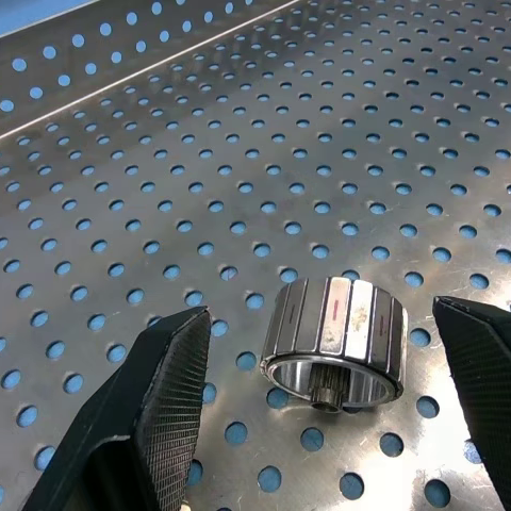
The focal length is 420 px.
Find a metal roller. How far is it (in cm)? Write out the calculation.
Pixel: (333, 351)
Edge pixels: (266, 339), (405, 351)
Span in pixels = sqrt((405 - 266)^2 + (351 - 339)^2) = 140 px
True span ≈ 3.3 cm
Depth = focal length * true span / span in pixels = 420 * 3.3 / 140 = 9.9 cm
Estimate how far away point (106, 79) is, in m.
0.225
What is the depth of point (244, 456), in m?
0.112
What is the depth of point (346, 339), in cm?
9.4
